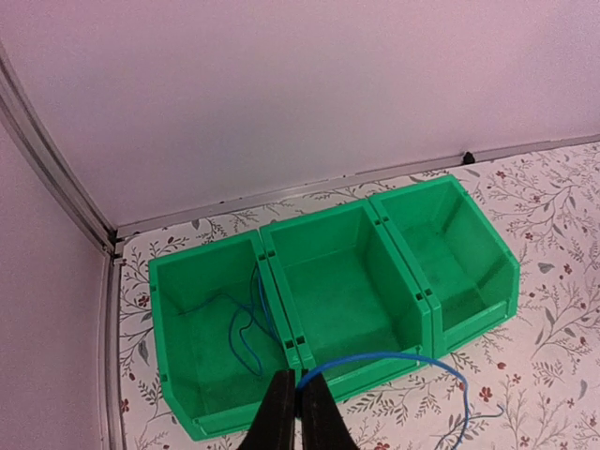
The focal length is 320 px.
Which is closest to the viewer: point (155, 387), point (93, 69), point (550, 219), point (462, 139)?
point (93, 69)

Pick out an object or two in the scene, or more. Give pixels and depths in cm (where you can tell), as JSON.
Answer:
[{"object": "green bin", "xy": [427, 304], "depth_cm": 26.2}, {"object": "thin blue wire", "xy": [394, 354]}]

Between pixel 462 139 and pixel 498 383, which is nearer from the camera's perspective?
pixel 498 383

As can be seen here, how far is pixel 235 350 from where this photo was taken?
321 mm

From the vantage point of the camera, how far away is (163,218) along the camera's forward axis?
459 mm

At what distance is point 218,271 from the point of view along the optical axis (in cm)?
33.8

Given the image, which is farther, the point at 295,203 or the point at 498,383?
the point at 295,203

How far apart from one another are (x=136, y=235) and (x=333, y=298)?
0.948 feet

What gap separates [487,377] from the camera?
0.281 metres

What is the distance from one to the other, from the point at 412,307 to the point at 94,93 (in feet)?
1.305

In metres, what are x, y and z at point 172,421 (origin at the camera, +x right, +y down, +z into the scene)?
(-0.131, 0.211, 0.274)

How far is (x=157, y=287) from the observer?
285 millimetres

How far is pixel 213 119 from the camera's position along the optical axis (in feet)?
1.182

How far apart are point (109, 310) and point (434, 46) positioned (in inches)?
21.91

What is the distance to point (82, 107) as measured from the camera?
0.293m

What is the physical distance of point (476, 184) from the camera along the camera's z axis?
45.1 cm

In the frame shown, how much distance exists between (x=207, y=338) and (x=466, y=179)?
43.6 centimetres

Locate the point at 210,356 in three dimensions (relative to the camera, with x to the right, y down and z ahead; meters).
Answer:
(-0.093, 0.147, 0.316)
